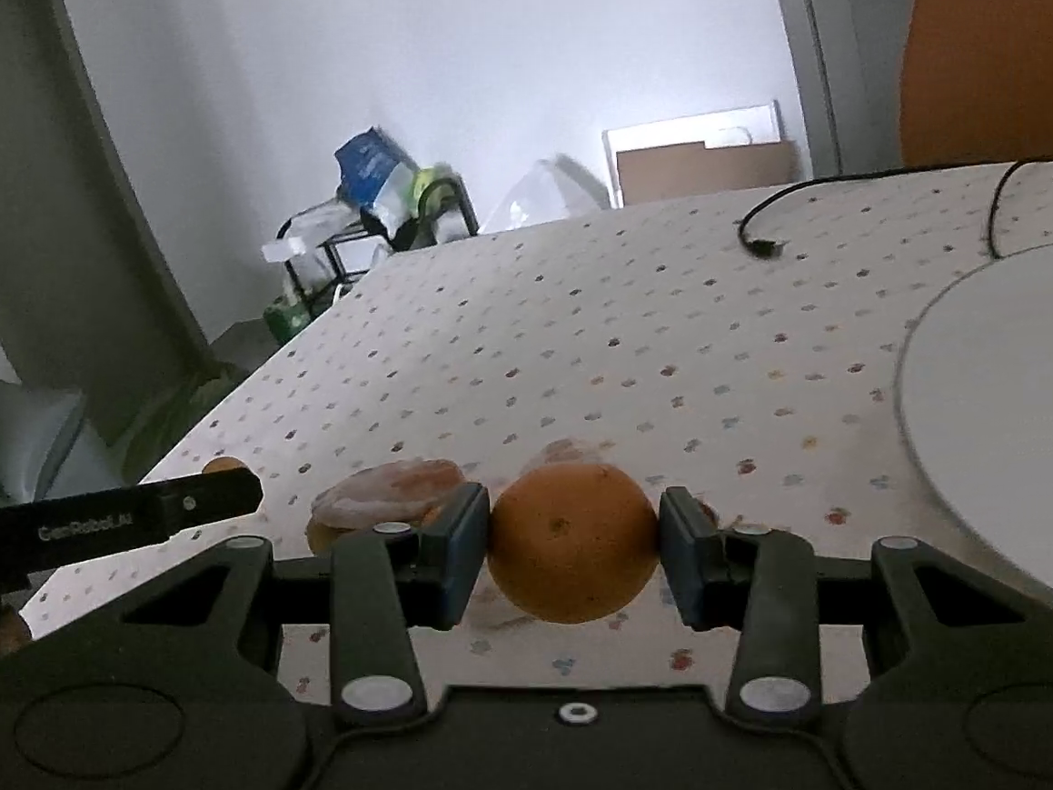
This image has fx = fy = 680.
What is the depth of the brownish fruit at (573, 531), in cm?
13.2
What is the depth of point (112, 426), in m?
2.123
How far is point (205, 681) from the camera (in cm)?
5.2
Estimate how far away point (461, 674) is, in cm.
20.2
